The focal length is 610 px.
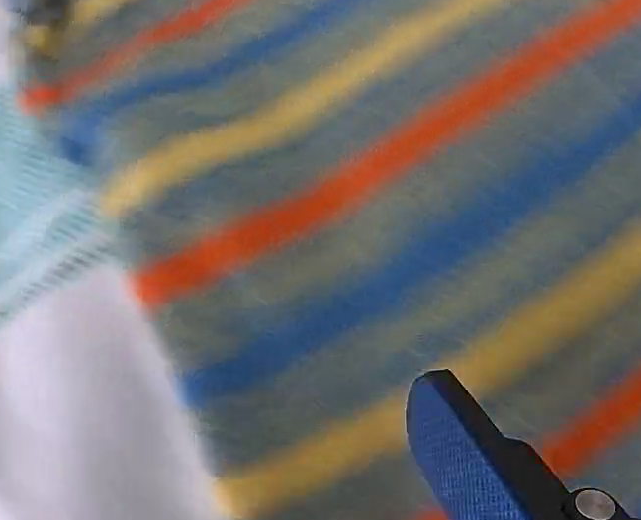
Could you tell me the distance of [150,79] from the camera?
0.166m

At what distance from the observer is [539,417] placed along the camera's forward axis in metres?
0.125

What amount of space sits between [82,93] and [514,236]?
5.13 inches

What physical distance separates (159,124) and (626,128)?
127mm

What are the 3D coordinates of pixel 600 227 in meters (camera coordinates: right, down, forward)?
(0.069, -0.006, 0.137)

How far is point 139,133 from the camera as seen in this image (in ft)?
0.518

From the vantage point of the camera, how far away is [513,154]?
0.147 metres

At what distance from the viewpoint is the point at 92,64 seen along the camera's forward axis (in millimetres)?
174

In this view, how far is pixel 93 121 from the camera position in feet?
0.541

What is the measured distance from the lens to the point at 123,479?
0.138 metres

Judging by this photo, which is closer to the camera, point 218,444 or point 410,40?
point 218,444

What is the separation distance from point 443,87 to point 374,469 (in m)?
0.096

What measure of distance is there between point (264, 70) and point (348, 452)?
4.09 inches

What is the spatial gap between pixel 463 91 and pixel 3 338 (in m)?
0.144

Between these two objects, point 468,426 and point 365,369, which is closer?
point 468,426

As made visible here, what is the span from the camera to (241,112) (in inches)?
6.31

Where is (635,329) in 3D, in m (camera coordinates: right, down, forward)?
(0.074, 0.017, 0.128)

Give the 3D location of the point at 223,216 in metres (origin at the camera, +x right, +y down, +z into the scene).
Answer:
(-0.024, -0.011, 0.150)

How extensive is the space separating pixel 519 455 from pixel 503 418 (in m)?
0.040

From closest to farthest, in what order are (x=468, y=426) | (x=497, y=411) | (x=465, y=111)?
(x=468, y=426) → (x=497, y=411) → (x=465, y=111)

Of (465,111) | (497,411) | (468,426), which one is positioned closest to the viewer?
(468,426)

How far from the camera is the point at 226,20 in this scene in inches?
6.87

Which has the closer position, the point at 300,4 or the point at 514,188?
the point at 514,188
